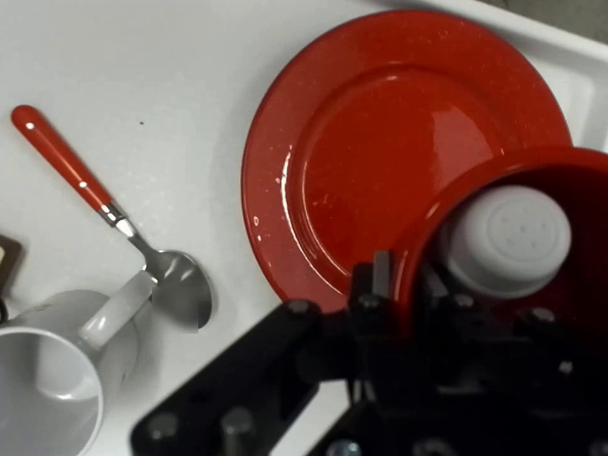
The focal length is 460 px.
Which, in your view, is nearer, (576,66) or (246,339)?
(246,339)

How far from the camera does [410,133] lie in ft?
1.14

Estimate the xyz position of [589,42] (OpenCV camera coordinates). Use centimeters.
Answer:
(21.3, -13.9, 34.5)

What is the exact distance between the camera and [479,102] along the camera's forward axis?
0.34 m

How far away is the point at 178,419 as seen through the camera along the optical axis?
84 mm

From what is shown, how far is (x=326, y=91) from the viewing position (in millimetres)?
335

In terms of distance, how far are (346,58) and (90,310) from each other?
245 mm

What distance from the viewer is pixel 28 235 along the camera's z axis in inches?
13.09

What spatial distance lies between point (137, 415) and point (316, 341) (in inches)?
11.82

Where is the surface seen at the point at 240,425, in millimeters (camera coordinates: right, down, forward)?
(-12, 36, 85)

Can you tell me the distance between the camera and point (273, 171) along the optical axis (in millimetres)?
338

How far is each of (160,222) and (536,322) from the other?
28.3 cm

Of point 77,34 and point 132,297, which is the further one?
point 77,34

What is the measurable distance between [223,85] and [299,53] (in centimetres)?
6.1

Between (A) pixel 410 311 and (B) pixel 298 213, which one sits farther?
(B) pixel 298 213

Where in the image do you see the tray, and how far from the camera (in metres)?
(173,51), 0.336 metres

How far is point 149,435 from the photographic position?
0.260ft

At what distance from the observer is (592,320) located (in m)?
0.18
